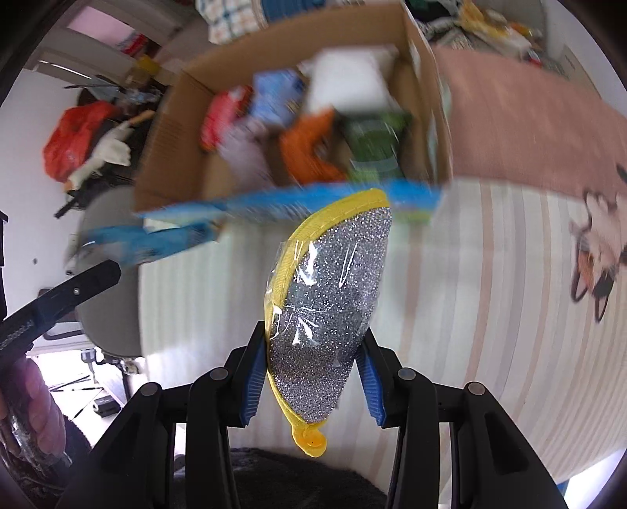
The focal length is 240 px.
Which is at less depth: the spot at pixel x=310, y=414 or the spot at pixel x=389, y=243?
The spot at pixel x=310, y=414
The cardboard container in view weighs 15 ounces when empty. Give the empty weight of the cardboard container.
15 ounces
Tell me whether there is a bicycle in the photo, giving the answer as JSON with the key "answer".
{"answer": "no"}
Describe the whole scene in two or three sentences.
A black two-fingered gripper is around a glittery silver item with yellow edging, wrapped in clear plastic, above a striped fabric surface. Behind it is a cardboard container holding several colourful items, including white, orange, green and blue ones. Clutter, including a bright red item, can be seen in the background on the left.
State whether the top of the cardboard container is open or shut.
Open
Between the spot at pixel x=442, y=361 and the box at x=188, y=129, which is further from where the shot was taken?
The box at x=188, y=129
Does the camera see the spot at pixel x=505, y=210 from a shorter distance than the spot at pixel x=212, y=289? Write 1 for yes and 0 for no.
1
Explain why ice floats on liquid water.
Ice floats because it is less dense than liquid water.
